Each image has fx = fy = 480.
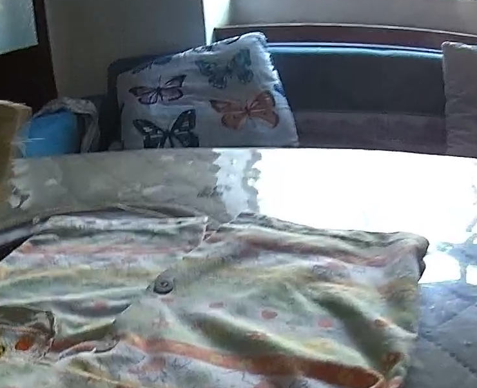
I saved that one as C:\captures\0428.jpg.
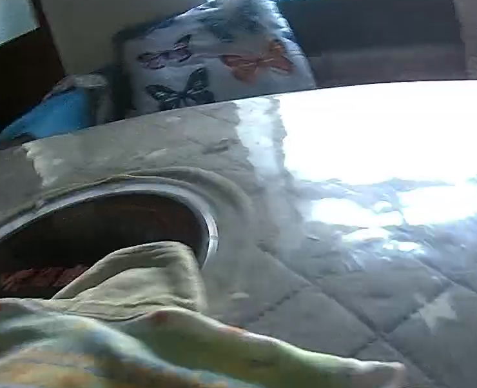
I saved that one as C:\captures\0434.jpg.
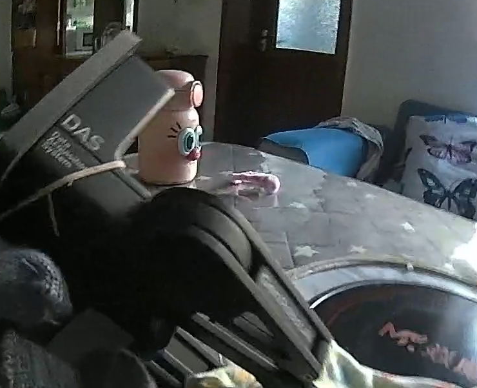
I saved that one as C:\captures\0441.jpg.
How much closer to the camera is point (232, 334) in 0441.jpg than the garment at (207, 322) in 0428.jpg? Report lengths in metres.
0.09 m
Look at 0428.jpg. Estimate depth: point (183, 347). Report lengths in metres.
0.25 m
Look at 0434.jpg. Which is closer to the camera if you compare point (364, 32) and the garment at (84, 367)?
the garment at (84, 367)
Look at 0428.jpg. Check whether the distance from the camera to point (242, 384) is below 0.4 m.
yes
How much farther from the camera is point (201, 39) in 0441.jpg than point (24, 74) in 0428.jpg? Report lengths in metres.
0.50 m
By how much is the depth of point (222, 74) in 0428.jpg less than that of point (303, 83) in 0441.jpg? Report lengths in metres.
0.96 m
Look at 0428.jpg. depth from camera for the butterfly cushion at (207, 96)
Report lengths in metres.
1.69 m
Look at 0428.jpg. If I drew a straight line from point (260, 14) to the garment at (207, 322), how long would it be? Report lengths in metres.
2.45 m
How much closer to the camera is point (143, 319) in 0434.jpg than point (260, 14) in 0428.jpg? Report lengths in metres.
2.28 m
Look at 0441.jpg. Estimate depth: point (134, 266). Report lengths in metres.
0.16 m
